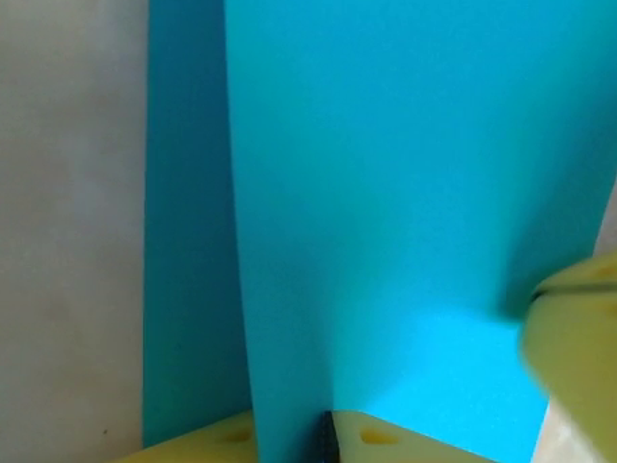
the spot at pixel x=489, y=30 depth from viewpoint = 8.3 centimeters
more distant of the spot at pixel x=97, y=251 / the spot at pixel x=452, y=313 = the spot at pixel x=452, y=313
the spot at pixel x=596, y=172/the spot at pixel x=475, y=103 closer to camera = the spot at pixel x=475, y=103
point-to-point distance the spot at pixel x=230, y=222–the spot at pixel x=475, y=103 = 4.6 centimeters
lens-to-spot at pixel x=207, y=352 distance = 7.7 centimeters
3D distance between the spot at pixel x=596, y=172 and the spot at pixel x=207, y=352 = 8.8 centimeters
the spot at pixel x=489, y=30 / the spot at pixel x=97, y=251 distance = 6.7 centimeters
